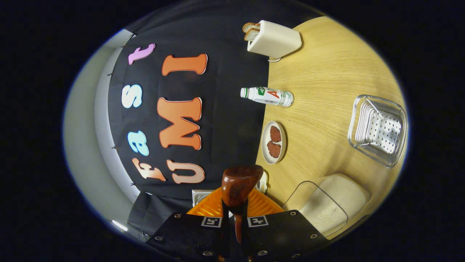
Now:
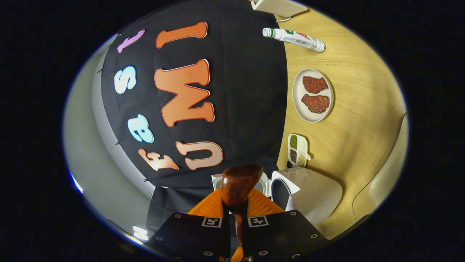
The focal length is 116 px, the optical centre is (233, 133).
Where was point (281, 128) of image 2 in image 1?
[253, 162]
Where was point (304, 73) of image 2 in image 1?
[272, 124]
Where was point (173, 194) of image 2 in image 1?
[156, 200]
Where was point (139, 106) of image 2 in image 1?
[141, 124]
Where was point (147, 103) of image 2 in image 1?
[148, 124]
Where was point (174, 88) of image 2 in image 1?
[171, 118]
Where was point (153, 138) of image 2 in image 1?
[148, 152]
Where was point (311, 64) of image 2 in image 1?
[279, 116]
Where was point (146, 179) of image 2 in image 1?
[133, 183]
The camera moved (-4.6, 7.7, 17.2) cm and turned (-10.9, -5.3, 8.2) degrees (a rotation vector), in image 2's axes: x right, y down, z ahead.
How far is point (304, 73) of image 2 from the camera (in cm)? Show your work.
In image 1: (272, 124)
Lens distortion: too large to triangulate
Estimated depth ~ 31.6 cm
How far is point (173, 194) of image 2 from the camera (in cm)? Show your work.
In image 1: (156, 200)
Lens distortion: too large to triangulate
Estimated depth ~ 81.1 cm
